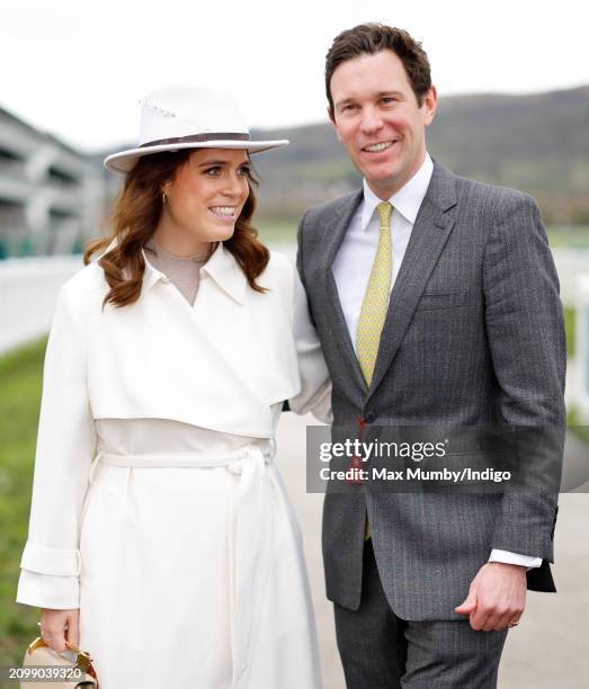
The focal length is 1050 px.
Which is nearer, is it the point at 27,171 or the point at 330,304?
the point at 330,304

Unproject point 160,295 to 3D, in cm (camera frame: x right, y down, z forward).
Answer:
(-35, -13, 274)

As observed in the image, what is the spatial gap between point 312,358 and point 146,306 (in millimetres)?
546

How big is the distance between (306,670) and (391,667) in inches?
9.0

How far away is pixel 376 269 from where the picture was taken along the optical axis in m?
2.78

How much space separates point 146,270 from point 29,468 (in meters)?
5.47

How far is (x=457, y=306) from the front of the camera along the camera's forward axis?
8.63ft

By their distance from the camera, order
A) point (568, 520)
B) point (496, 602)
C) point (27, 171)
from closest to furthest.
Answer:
point (496, 602), point (568, 520), point (27, 171)

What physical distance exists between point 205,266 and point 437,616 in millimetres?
1082

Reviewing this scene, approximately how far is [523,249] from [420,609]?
3.05 ft

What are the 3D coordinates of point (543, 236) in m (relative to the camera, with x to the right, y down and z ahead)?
(0.62, -0.27, 2.63)

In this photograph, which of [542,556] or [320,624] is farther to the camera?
[320,624]

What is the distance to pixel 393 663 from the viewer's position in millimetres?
2826

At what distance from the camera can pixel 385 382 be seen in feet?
8.89

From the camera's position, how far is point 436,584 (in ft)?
8.71

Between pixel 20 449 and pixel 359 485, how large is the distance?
6.16m

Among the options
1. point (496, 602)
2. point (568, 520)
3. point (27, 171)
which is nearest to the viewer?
point (496, 602)

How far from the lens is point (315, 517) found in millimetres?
6344

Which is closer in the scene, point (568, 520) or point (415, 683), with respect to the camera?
point (415, 683)

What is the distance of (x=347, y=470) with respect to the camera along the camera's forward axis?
2.86 m

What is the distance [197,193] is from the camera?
2721 mm

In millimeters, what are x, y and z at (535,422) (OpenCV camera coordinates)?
(582, 189, 2547)

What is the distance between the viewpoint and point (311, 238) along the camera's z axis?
10.0ft
